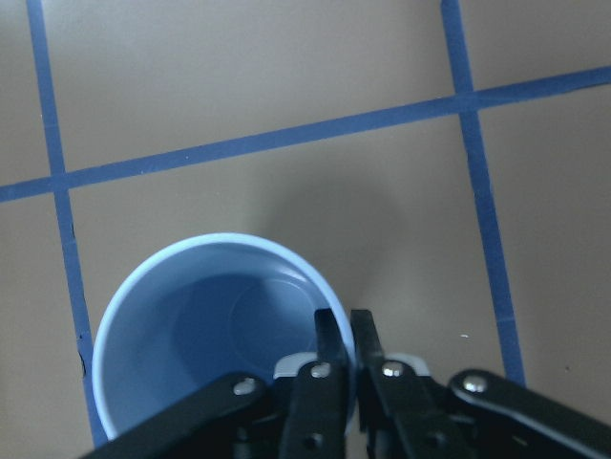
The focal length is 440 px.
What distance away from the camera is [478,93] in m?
0.228

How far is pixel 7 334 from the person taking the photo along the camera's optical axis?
254mm

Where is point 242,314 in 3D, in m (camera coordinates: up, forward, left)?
(-0.041, 0.217, 0.032)

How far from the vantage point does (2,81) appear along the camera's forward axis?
0.265 metres

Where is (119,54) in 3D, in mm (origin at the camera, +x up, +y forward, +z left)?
(102, 256, 109)

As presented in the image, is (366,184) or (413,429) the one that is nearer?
(413,429)

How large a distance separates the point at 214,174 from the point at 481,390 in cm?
18.3

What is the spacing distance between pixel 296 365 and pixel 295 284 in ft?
0.309

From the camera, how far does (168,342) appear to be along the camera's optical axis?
0.179m

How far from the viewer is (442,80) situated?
0.757 ft

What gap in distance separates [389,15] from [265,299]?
6.41 inches

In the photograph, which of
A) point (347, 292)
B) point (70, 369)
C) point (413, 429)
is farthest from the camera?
point (70, 369)

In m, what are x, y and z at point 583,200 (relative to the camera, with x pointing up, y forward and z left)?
(0.015, 0.219, -0.137)

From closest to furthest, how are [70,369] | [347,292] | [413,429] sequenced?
[413,429] < [347,292] < [70,369]

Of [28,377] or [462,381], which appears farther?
[28,377]

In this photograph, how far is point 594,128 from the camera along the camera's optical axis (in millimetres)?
221

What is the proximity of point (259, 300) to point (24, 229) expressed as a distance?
0.151m

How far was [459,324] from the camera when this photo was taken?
22.1 centimetres

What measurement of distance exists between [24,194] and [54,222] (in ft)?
0.085

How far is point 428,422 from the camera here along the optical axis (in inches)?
3.45

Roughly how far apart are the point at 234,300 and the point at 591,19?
0.753ft

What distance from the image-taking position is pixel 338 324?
137 mm

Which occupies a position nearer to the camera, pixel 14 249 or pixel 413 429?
pixel 413 429
